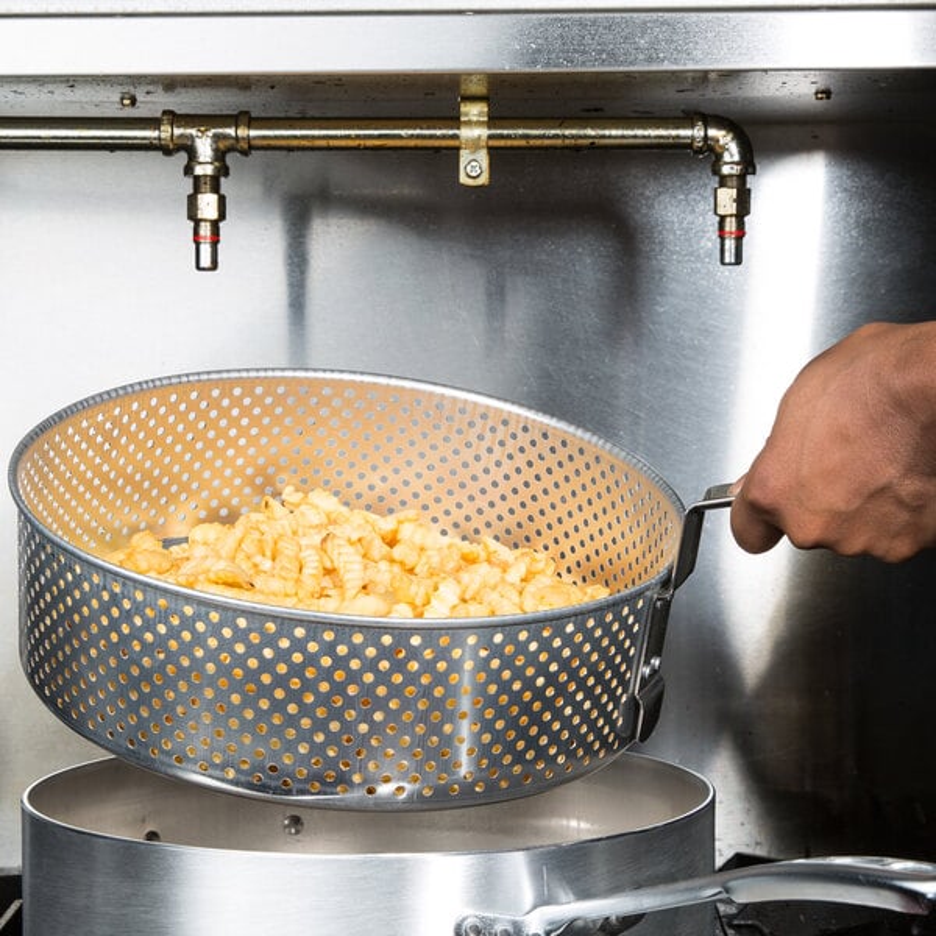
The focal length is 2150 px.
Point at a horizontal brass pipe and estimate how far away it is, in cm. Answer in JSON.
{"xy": [453, 133], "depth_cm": 108.5}
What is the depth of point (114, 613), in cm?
91.2
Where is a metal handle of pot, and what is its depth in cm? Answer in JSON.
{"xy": [657, 624], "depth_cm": 98.3}
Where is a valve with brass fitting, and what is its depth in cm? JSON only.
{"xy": [206, 172], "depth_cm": 110.4}
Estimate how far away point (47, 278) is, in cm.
124.3
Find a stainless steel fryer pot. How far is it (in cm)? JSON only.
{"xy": [340, 663], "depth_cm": 89.3}
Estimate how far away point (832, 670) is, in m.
1.26
